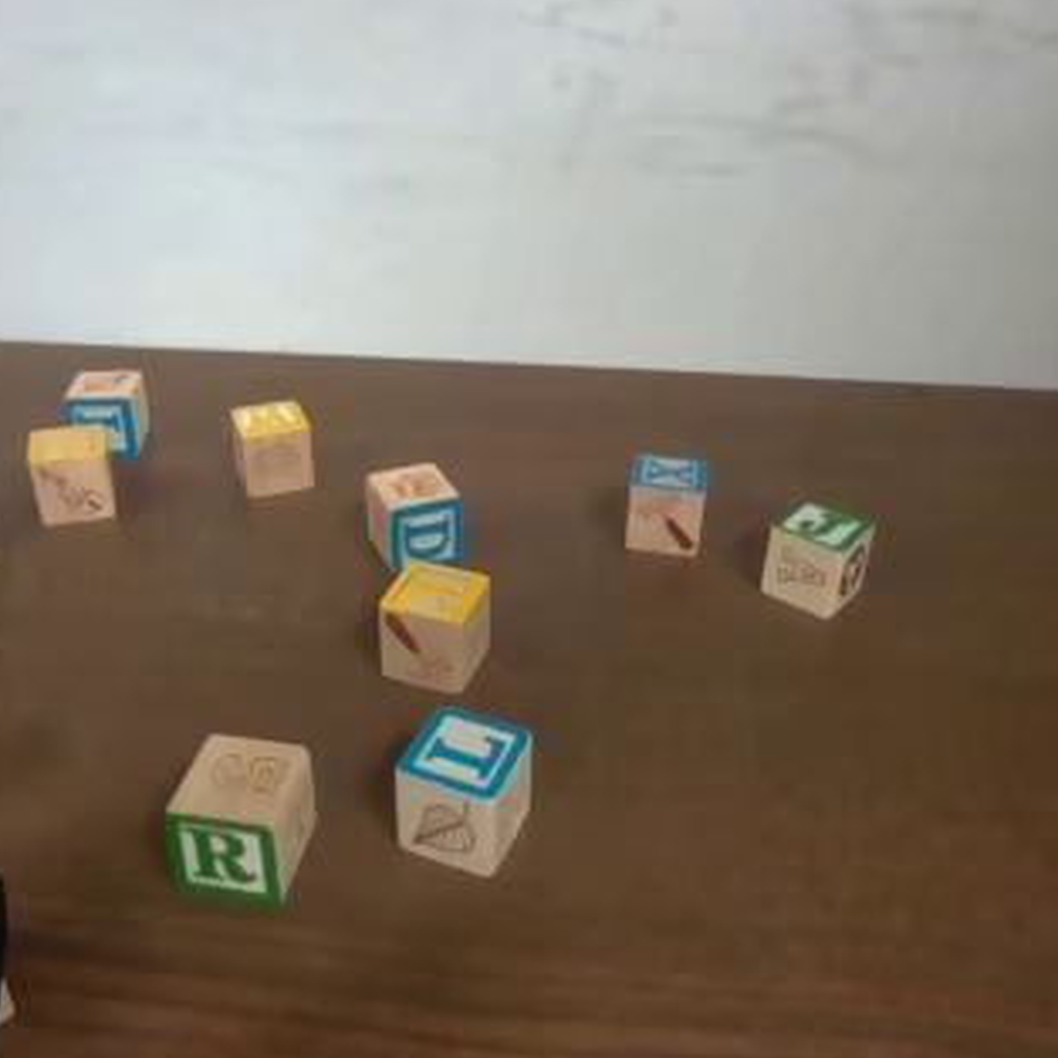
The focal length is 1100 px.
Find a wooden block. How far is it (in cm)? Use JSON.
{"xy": [468, 758], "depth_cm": 30.5}
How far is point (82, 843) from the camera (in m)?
0.316
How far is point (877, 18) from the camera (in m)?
0.528
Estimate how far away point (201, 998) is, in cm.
27.3
